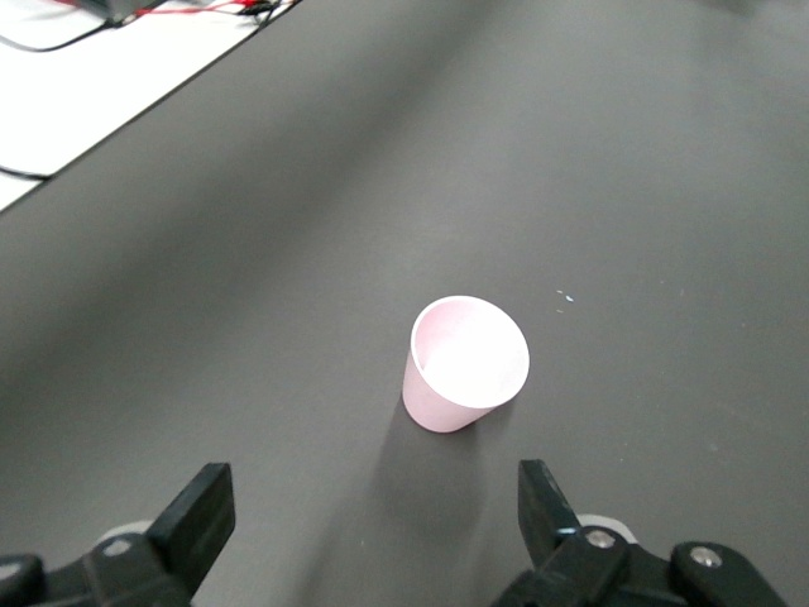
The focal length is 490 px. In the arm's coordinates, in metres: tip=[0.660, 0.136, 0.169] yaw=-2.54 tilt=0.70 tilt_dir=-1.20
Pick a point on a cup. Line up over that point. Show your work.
Cup: pixel (468, 359)
Where the gripper would land: (345, 557)
Error right in the image ≈ 0.081 m
Error up in the image ≈ 0.126 m
Image right, in the arm's axes = (cos(yaw), sin(yaw)) = (cos(-2.54), sin(-2.54)) = (-0.824, -0.566)
Image up, in the arm's axes = (-sin(yaw), cos(yaw)) = (0.566, -0.824)
Move = error right × image right + error up × image up = 0.081 × (-0.824, -0.566) + 0.126 × (0.566, -0.824) = (0.005, -0.150) m
New position = tip + move = (0.660, 0.136) + (0.005, -0.150) = (0.665, -0.014) m
Length of the move = √(0.005² + (-0.150)²) = 0.150 m
Already lined up (within 0.02 m)? 0.150 ≥ 0.02, so no
